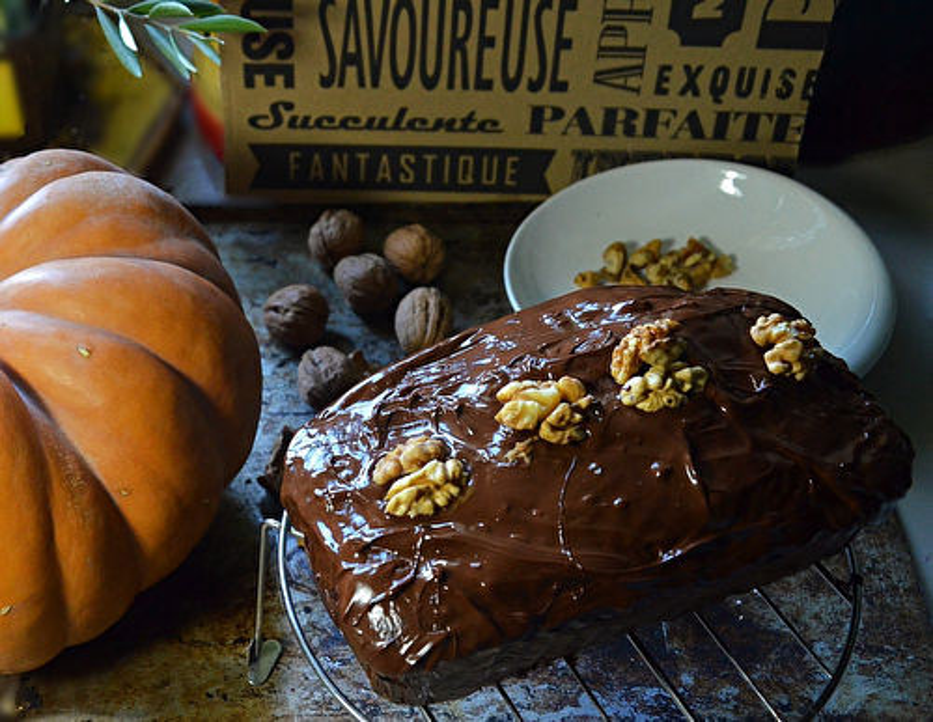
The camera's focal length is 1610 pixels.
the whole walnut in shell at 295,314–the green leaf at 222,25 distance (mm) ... 150
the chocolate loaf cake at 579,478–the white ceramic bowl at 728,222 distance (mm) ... 299
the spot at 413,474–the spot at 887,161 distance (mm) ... 480
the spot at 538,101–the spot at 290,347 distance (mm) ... 193
